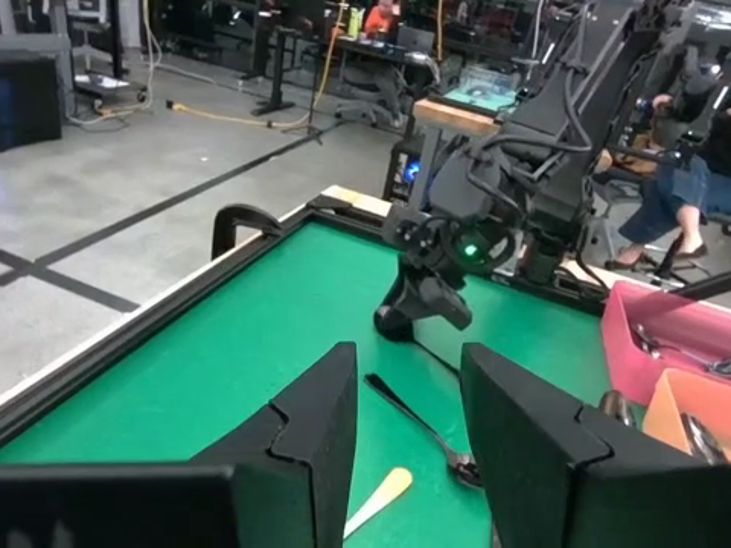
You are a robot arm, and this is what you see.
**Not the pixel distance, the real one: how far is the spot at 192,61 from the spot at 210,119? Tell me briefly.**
Somewhere around 1.9 meters.

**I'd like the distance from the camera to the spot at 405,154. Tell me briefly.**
About 2.7 meters.

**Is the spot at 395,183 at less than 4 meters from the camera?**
Yes

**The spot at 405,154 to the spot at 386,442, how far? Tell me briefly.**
That's roughly 2.5 meters.

